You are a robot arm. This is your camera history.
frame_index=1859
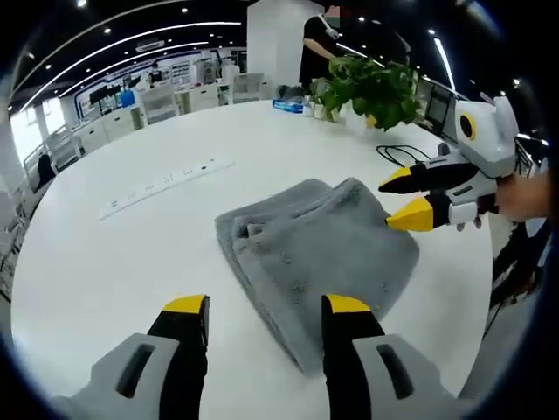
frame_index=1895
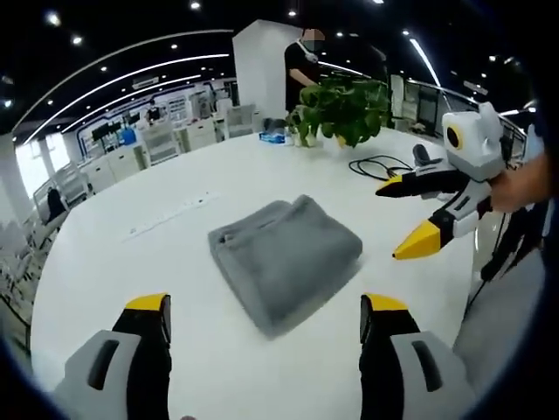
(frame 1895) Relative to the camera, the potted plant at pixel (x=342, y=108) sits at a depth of fifty-two centimetres.
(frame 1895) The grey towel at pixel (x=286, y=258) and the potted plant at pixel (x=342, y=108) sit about fifty-four centimetres from each other.
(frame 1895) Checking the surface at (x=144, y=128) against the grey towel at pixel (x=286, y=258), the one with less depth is the grey towel at pixel (x=286, y=258).
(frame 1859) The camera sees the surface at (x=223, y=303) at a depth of seventeen centimetres.
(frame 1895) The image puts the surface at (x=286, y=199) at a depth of forty-three centimetres.
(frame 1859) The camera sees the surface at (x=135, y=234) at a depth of twenty-two centimetres.
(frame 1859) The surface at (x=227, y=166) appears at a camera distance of thirty-five centimetres.
